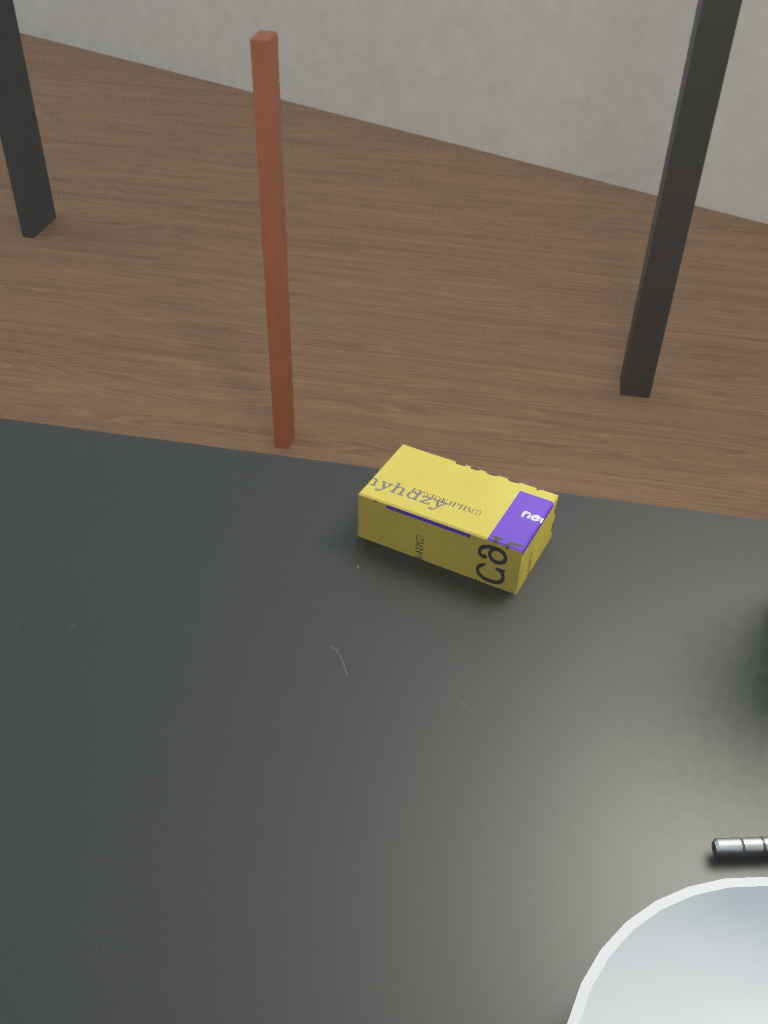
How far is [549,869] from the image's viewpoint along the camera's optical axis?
1.117 feet

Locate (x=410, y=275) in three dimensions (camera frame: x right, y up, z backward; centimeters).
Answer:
(7.5, 66.6, -274.3)

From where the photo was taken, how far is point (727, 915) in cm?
30.6

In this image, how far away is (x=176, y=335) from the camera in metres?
2.455

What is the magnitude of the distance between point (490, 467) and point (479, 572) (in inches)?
64.09

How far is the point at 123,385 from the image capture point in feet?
7.454

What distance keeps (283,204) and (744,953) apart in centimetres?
166.1

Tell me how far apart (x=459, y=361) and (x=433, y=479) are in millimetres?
1964

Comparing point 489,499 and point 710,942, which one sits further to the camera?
point 489,499

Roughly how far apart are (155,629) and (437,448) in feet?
5.608

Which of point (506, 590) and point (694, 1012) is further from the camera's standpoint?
point (506, 590)

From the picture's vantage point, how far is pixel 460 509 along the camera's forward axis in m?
0.448

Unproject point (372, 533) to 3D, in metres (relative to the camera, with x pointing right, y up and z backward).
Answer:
(-0.006, -0.010, -0.467)

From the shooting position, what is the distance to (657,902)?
301mm

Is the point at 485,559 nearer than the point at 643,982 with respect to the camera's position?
No

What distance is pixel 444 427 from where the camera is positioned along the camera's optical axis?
7.121 feet

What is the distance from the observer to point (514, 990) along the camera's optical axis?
30.8 cm
